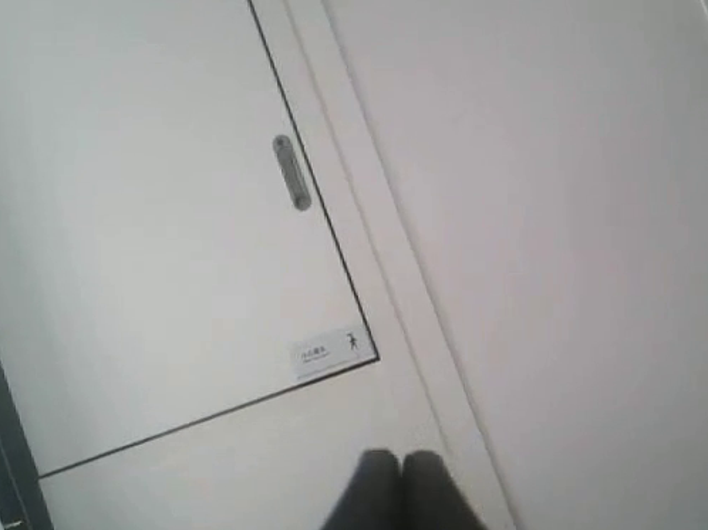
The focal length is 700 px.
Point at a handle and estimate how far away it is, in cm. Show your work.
Position in the image: (285, 149)
Edge pixels: (279, 135), (304, 209)
Size in pixels = sqrt((304 - 279)^2 + (209 - 135)^2) = 78 px
Actual size: about 12.5 cm
Distance = focal length * actual size / size in pixels = 700 * 12.5 / 78 = 112.2 cm
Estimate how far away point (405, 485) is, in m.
0.100
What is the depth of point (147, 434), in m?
1.280
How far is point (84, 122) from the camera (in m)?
1.229
